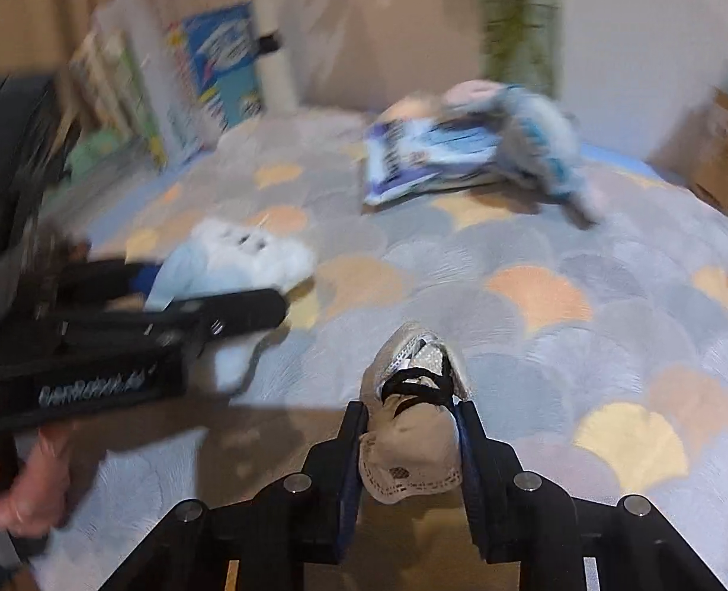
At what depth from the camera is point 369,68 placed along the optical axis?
1.388ft

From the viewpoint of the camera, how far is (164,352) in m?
0.086

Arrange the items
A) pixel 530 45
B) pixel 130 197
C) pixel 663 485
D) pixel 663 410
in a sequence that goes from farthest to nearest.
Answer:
1. pixel 130 197
2. pixel 530 45
3. pixel 663 410
4. pixel 663 485

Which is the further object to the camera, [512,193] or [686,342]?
[512,193]

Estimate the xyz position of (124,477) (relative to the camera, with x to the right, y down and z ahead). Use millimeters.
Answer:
(-120, 84, 132)

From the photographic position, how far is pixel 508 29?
25.8cm

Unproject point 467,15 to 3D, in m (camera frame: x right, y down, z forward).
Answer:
(0.103, -0.320, 0.310)

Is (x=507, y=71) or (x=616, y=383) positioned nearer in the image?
(x=616, y=383)

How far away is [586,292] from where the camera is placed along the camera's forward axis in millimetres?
166

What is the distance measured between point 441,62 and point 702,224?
1.101 feet

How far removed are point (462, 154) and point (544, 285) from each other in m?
0.112

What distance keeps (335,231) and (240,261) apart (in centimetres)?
11.1

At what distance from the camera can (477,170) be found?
9.61 inches

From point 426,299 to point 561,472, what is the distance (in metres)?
0.104

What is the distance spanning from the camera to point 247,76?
46.6 cm

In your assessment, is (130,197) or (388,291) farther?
(130,197)

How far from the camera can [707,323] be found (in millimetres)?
132

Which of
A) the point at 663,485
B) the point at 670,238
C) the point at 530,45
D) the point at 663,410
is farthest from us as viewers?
the point at 530,45

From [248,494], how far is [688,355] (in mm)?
211

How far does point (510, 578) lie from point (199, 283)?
0.149 m

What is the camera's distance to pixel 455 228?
22.0 centimetres

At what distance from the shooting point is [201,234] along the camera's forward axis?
143 millimetres

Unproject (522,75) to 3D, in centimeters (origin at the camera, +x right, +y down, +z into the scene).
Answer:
(14.6, -21.9, 28.4)
